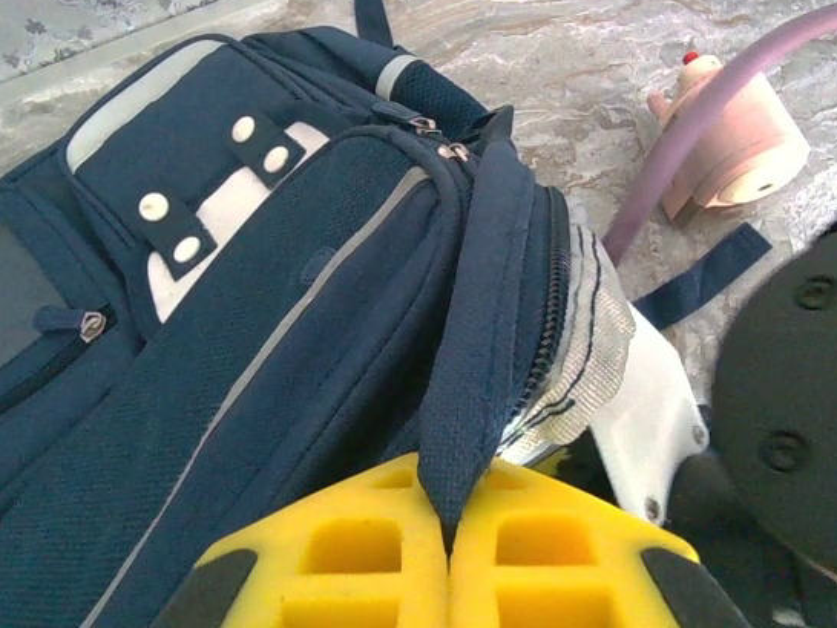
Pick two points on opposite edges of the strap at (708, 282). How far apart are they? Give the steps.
Real size ~ 2.3 cm
Edge pixels: (694, 264), (717, 295)
Size in the image = sqrt((717 - 694)**2 + (295 - 264)**2) = 39 px
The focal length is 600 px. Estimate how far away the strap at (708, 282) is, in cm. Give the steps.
Depth = focal length * real size / size in the image = 600 * 2.3 / 39 = 35.4 cm
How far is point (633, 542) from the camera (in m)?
0.063
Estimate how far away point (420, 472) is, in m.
0.075
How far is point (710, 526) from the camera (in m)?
0.161
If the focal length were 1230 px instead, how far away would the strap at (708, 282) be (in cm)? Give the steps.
Depth = focal length * real size / size in the image = 1230 * 2.3 / 39 = 72.5 cm
